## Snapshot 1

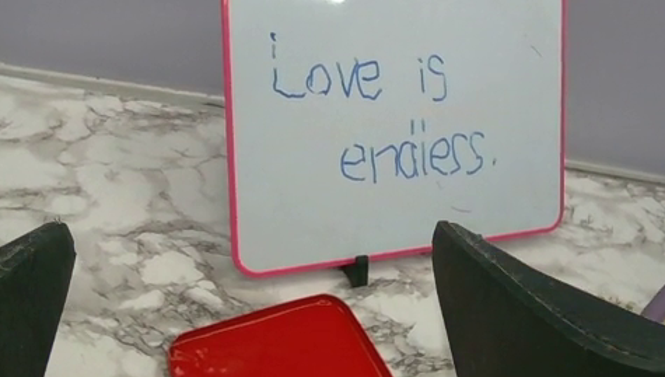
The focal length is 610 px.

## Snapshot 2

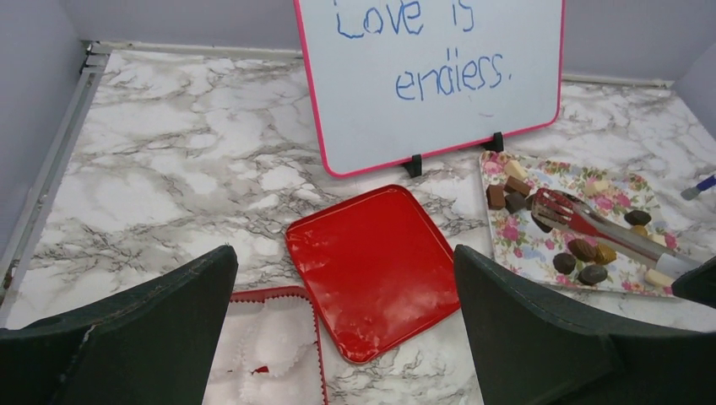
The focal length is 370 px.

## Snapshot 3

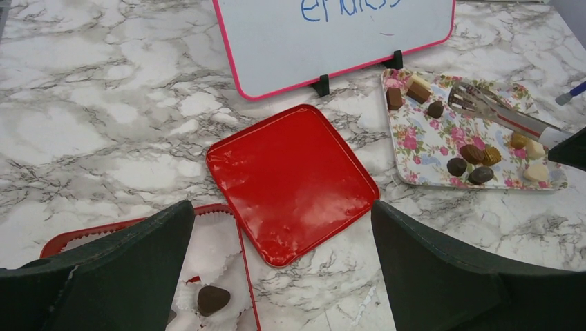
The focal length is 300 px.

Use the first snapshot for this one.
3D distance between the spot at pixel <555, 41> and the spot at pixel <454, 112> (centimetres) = 16.4
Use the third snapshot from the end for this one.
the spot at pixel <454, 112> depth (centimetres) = 66.4
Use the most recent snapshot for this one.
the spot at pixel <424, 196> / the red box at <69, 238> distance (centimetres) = 44.1
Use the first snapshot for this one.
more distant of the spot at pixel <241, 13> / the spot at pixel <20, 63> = spot at pixel <20, 63>
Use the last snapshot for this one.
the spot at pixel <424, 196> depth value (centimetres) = 43.7
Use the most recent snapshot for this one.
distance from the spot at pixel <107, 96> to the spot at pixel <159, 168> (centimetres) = 13.6
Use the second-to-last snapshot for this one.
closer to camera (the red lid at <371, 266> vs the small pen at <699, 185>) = red lid
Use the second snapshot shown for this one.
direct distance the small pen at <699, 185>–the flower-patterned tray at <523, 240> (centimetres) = 35.0
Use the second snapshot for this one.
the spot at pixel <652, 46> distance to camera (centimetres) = 73.1
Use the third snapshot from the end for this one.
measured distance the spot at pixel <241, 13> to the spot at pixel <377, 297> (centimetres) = 31.3
